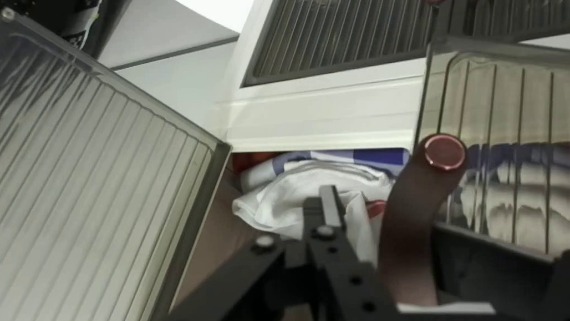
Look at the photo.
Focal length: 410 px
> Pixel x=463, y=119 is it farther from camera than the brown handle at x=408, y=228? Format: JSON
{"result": true}
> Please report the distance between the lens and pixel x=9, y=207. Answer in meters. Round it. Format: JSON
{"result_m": 0.28}
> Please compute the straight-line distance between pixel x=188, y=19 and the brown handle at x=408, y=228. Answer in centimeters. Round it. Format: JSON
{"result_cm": 121}
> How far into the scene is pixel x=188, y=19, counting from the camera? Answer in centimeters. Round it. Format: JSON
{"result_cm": 122}
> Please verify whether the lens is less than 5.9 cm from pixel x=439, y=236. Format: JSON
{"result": false}
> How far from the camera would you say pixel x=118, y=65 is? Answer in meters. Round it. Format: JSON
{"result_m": 1.31}
